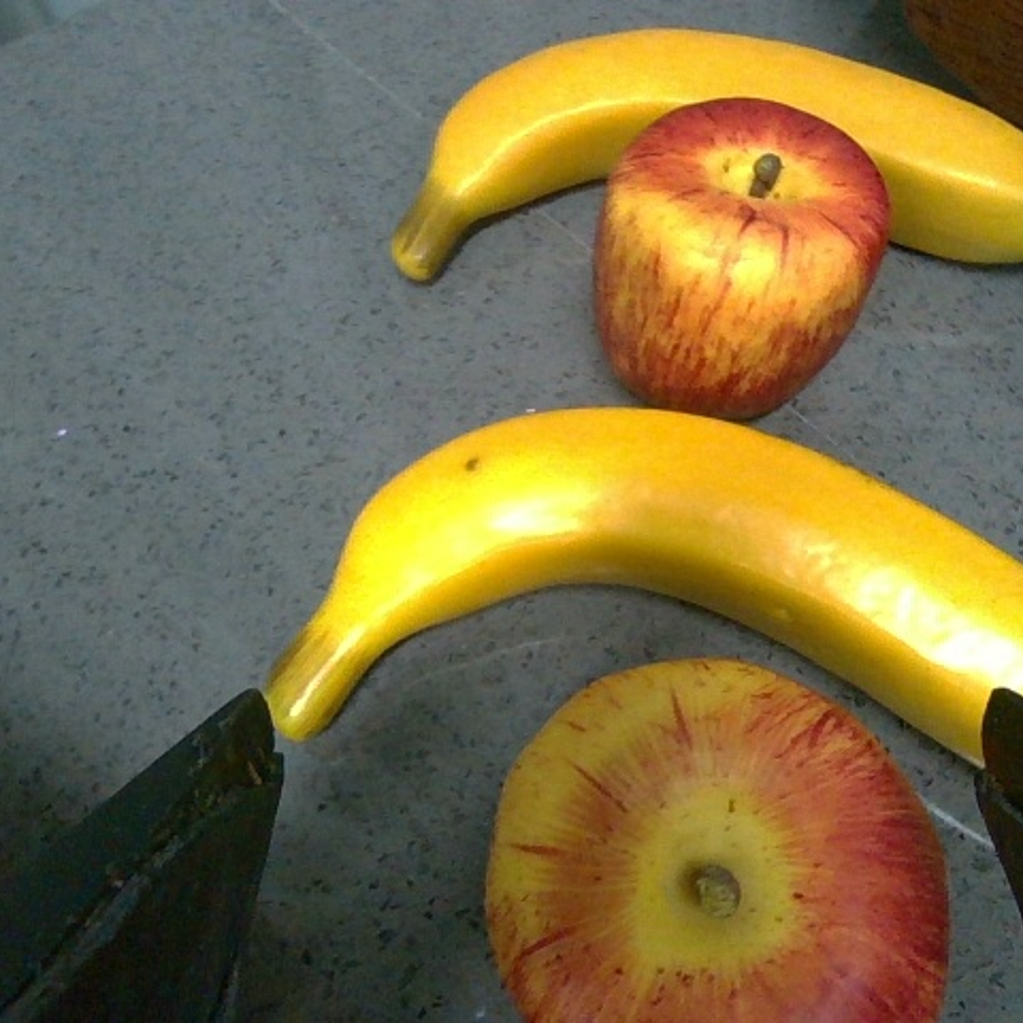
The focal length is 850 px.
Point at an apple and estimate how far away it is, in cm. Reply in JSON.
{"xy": [717, 853], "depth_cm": 12.3}
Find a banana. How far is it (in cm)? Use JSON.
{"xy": [977, 192], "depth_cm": 22.9}
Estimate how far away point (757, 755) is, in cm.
12.5
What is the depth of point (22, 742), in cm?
19.8
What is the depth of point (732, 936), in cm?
11.6
